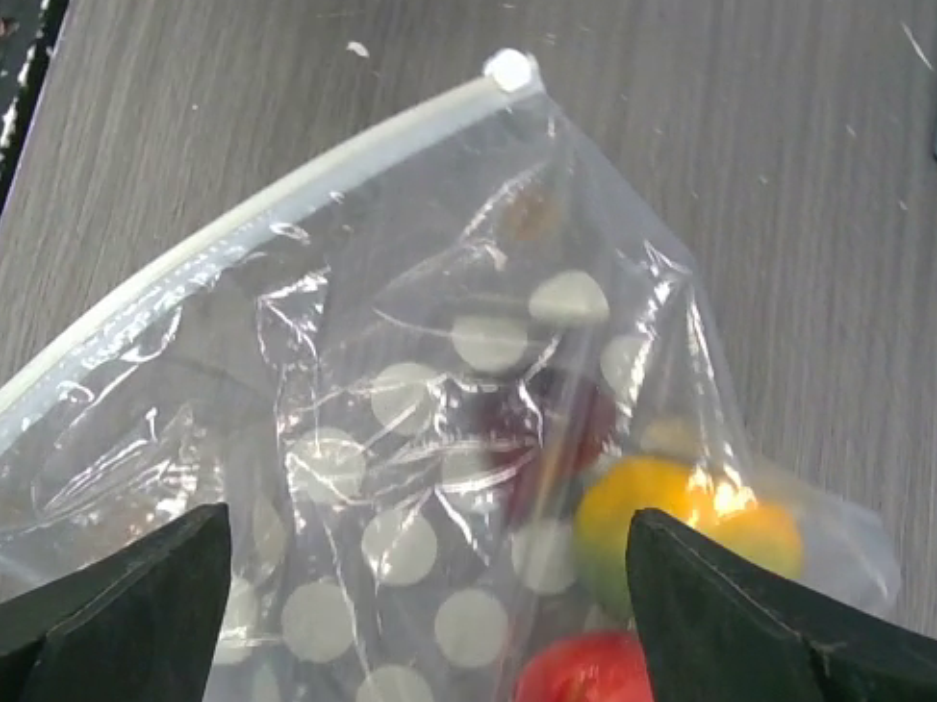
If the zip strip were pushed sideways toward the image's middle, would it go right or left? right
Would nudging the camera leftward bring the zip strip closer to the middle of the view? yes
